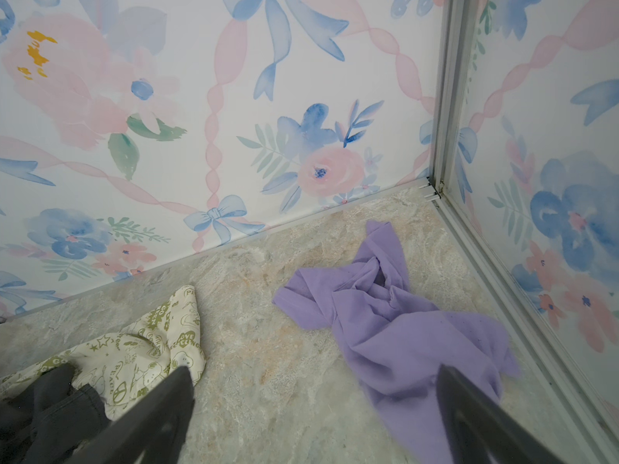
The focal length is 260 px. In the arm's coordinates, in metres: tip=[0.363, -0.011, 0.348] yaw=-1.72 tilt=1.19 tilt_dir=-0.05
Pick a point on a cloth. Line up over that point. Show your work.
Cloth: pixel (398, 337)
Where the gripper would land: (377, 444)
Gap right in the picture ≈ 0.047 m
Gap up in the picture ≈ 0.095 m
Picture right, in the arm's axes = (cos(yaw), sin(yaw)) = (cos(-1.72), sin(-1.72)) = (-0.149, -0.989)
Picture up, in the arm's axes = (-sin(yaw), cos(yaw)) = (0.989, -0.149)
Move = gap right × picture right + gap up × picture up = 0.047 × (-0.149, -0.989) + 0.095 × (0.989, -0.149) = (0.087, -0.061) m
Target = tip + move = (0.363, -0.011) + (0.087, -0.061) = (0.450, -0.072) m
Length of the move = √(0.087² + (-0.061)²) = 0.106 m
Lined up before moving (within 0.02 m)? 0.106 ≥ 0.02, so no
